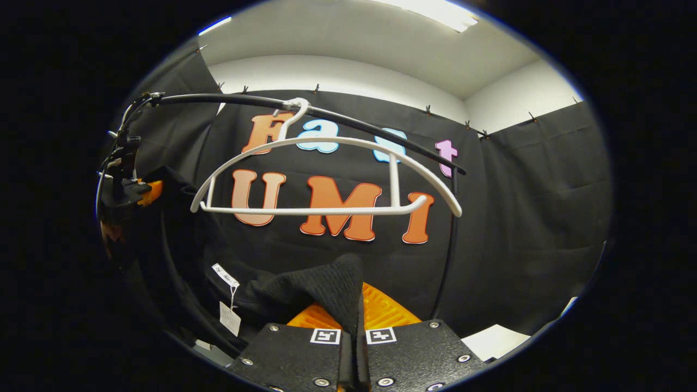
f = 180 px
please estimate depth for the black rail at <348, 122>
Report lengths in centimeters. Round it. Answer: 27 cm
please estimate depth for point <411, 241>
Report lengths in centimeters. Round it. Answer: 88 cm
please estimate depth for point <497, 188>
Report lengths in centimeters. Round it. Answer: 88 cm
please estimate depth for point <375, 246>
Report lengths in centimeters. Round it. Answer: 85 cm
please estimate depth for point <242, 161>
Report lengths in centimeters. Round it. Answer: 80 cm
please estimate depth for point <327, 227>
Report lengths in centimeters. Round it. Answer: 85 cm
